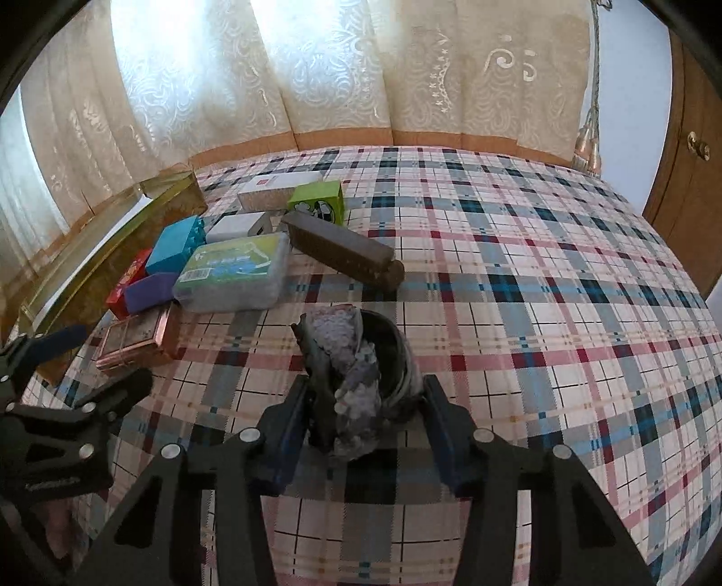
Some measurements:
(1) Verify: width of the brown bar @ (354, 255) > 1.7 cm? Yes or no?
Solution: yes
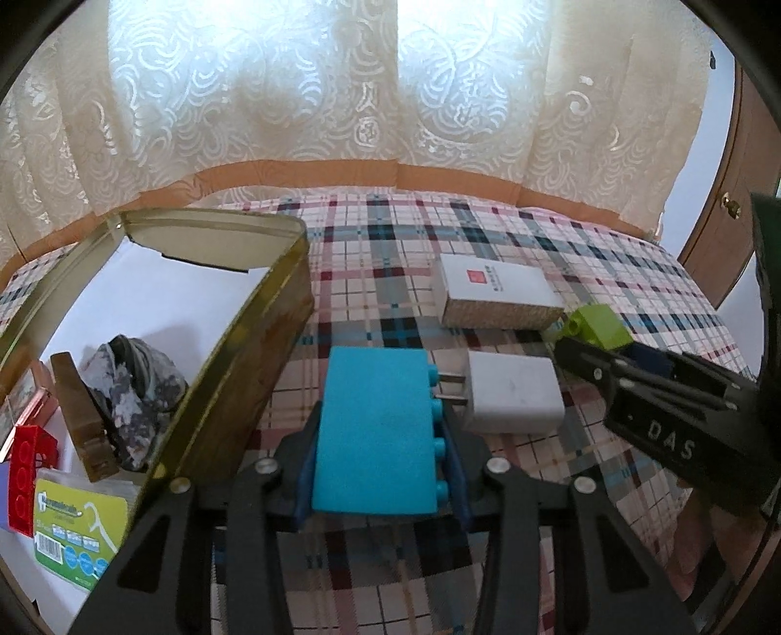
(2) Verify: width of the teal block @ (375, 464) > 7 cm? Yes or no?
Solution: no
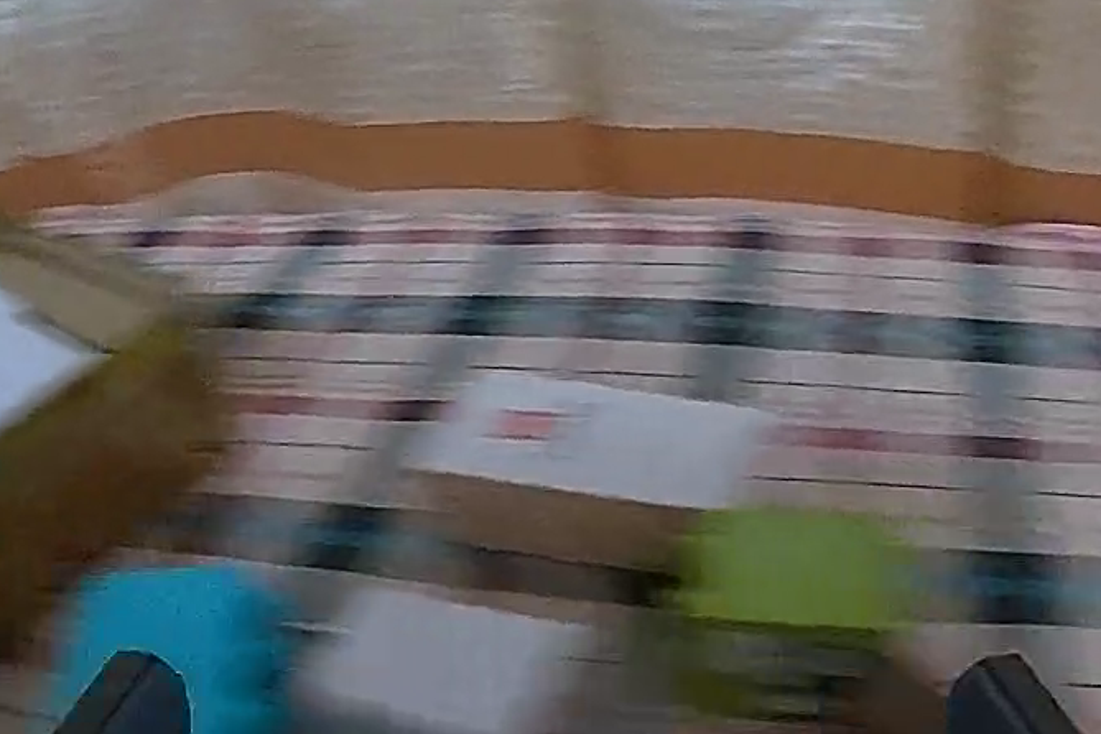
(3) Verify: width of the white box @ (573, 469) > 10 cm? Yes or no?
Solution: no
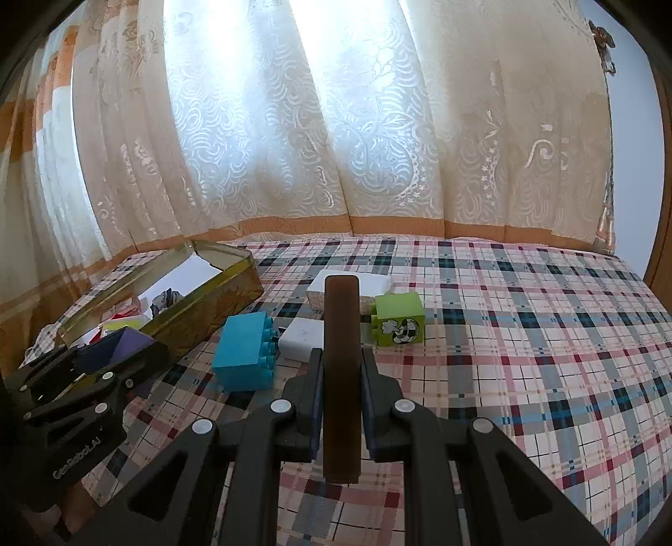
(4) Verify: width of the lime green cube > 6 cm? Yes or no?
Solution: no
